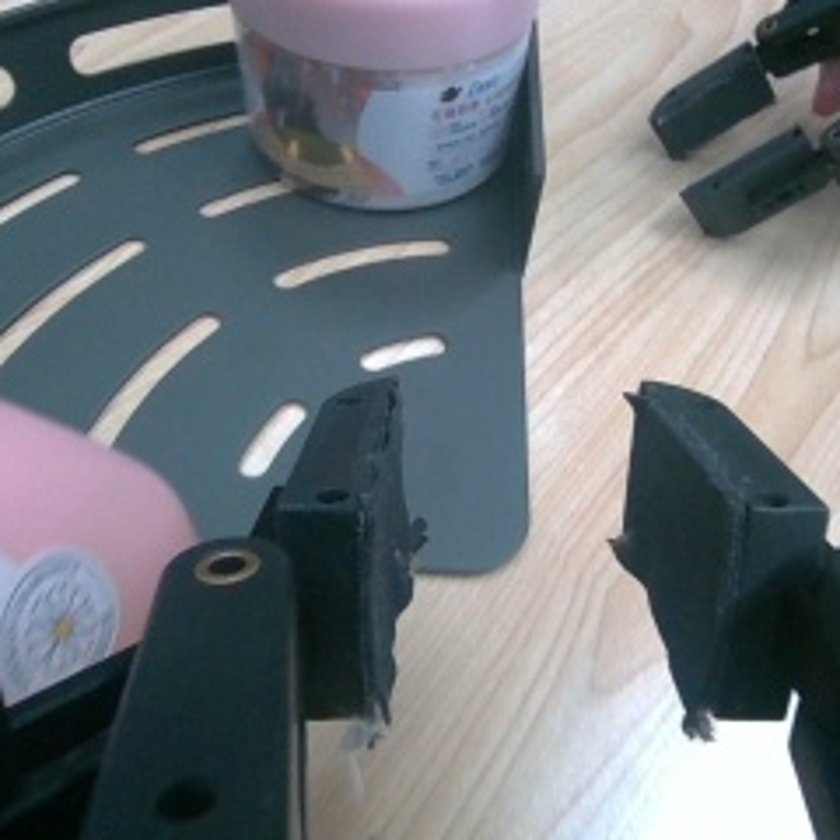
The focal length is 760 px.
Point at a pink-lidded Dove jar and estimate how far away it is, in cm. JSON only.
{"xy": [379, 78], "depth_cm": 20.9}
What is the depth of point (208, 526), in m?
0.183
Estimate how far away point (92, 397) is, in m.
0.200
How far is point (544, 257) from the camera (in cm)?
24.7
